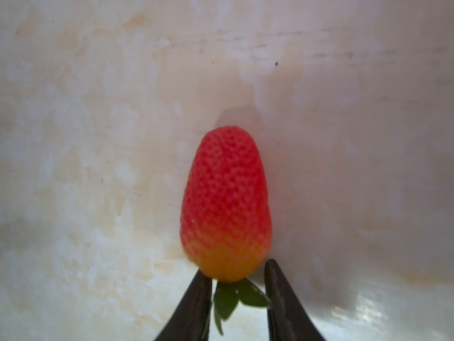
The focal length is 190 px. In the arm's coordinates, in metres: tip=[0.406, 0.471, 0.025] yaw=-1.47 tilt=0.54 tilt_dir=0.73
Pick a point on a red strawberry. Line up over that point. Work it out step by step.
Red strawberry: at (225, 239)
Going straight down, the gripper lands at: (239, 274)
Error right in the image ≈ 0.003 m
Error up in the image ≈ 0.026 m
Image right, in the arm's axes = (cos(yaw), sin(yaw)) = (cos(-1.47), sin(-1.47)) = (0.101, -0.995)
Image up, in the arm's axes = (-sin(yaw), cos(yaw)) = (0.995, 0.101)
Move = error right × image right + error up × image up = 0.003 × (0.101, -0.995) + 0.026 × (0.995, 0.101) = (0.026, 0.000) m
Target = tip + move = (0.406, 0.471) + (0.026, 0.000) = (0.432, 0.471) m
Length of the move = √(0.026² + 0.000²) = 0.026 m
Lined up before moving (within 0.02 m)? 0.026 ≥ 0.02, so no
